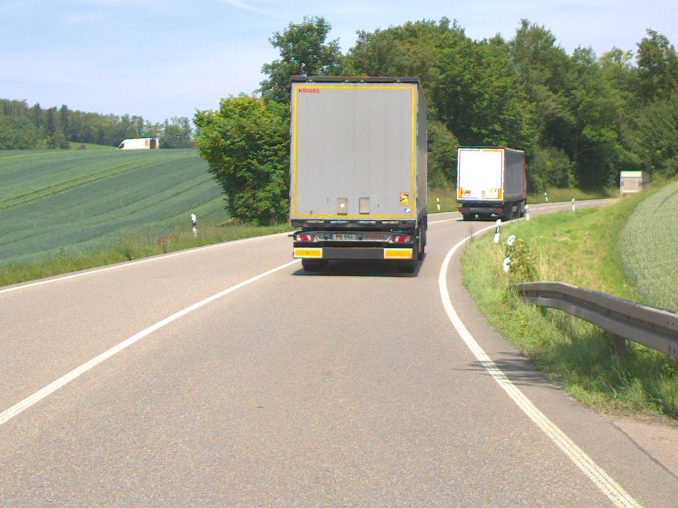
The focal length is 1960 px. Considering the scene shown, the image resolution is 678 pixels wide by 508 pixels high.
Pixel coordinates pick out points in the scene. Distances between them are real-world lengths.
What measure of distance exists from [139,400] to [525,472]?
4462 mm

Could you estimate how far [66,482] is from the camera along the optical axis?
34.7 ft

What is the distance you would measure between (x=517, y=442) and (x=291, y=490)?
8.32 ft

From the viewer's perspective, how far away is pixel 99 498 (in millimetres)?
9967

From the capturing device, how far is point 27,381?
642 inches

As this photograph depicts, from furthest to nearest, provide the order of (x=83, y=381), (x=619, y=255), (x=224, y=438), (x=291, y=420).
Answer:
(x=619, y=255) > (x=83, y=381) > (x=291, y=420) > (x=224, y=438)

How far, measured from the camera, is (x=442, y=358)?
1910 centimetres

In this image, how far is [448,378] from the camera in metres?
17.0

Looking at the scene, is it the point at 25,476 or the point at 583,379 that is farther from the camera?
the point at 583,379

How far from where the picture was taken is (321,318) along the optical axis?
25450 mm

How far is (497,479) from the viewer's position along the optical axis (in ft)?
35.3

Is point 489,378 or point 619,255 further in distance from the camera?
point 619,255

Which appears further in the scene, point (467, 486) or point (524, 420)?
point (524, 420)

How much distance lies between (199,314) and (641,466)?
14825 mm

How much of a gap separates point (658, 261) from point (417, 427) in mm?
58554

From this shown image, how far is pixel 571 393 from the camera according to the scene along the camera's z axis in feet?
52.4

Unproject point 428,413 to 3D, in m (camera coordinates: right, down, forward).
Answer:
(0.65, 1.15, 14.18)

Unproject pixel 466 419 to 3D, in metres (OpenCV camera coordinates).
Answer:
(0.89, 1.15, 13.69)

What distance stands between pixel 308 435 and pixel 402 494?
266 cm

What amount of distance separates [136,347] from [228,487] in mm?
9792

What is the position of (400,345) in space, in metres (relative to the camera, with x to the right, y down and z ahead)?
(0.65, 0.96, 20.72)

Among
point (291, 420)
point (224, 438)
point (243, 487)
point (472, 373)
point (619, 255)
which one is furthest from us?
point (619, 255)

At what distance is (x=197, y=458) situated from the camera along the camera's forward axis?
11503 millimetres
